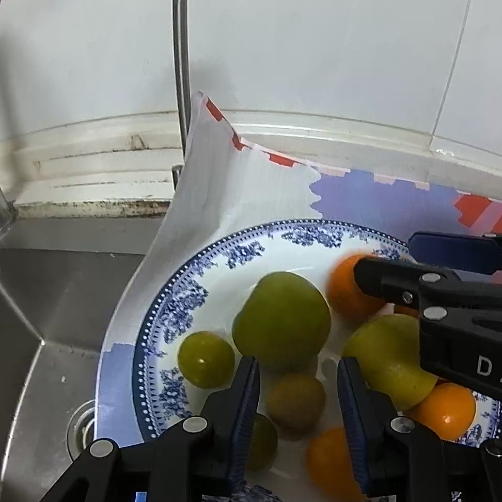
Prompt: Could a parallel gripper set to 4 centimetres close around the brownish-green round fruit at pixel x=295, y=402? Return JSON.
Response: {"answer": true}

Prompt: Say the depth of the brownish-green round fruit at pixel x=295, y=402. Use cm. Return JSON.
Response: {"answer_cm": 13.9}

